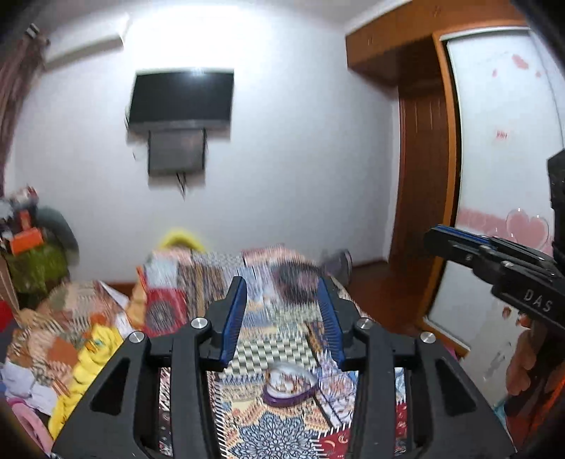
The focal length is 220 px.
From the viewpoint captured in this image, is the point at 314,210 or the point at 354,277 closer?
the point at 314,210

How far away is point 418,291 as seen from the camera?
1.703 metres

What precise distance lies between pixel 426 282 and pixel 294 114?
1.874m

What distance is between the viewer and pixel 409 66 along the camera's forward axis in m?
1.225

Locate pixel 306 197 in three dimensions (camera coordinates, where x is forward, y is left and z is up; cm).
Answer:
(176.0, -19.2, 25.1)

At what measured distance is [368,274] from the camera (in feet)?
6.976

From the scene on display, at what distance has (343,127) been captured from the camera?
1.730 meters

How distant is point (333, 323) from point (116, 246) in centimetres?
171.3

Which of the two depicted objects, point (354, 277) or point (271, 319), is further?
point (354, 277)

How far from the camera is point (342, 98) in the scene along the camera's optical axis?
5.440ft

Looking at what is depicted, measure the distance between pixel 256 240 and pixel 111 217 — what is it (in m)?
1.144

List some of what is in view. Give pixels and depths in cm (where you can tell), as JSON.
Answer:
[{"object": "patchwork-patterned bedspread", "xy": [275, 434]}, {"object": "dark flat television", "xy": [182, 96], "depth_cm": 114.6}]

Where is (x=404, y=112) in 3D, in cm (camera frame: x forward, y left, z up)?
(178.8, -127.8, 121.6)

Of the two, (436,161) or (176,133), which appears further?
(436,161)

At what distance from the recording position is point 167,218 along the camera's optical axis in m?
1.381

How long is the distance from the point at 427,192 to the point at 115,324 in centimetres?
235.1

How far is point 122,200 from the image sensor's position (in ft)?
3.970

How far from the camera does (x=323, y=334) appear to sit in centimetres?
48.8
